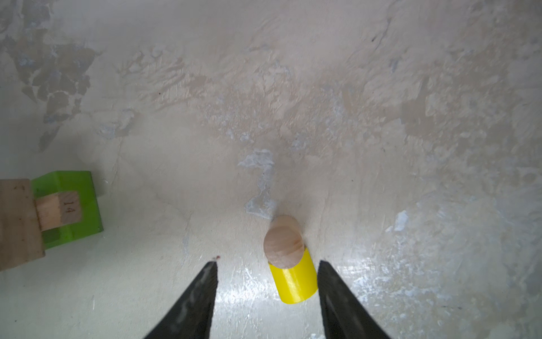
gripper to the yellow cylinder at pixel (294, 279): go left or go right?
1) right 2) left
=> 1)
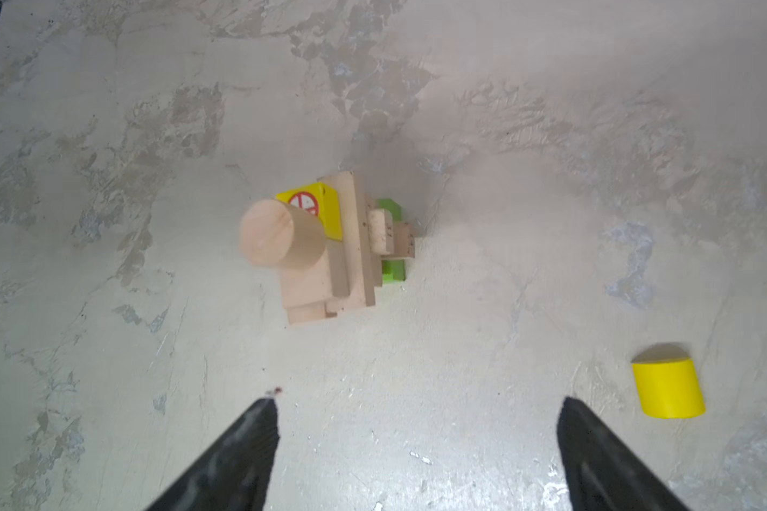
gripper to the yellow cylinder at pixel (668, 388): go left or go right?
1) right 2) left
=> 1)
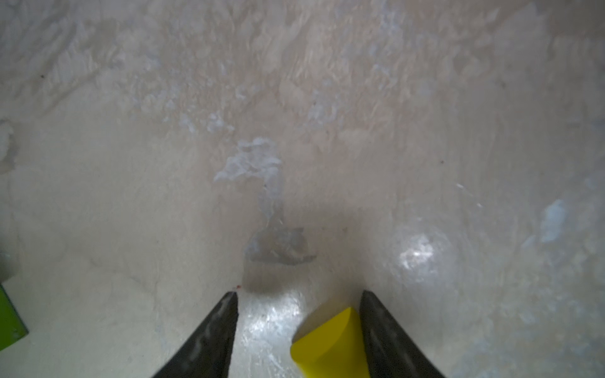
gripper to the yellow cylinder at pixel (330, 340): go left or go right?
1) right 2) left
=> 1)
